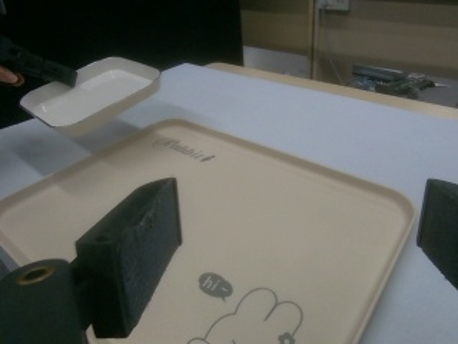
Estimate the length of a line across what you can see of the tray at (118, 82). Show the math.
Physical span ≈ 16.0 cm
Edges: (40, 120), (151, 68)
Span in pixels = √((151 − 40)² + (120 − 68)²) = 123 px
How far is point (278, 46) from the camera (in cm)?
153.6
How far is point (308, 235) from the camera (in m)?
0.302
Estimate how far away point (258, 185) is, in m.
0.364
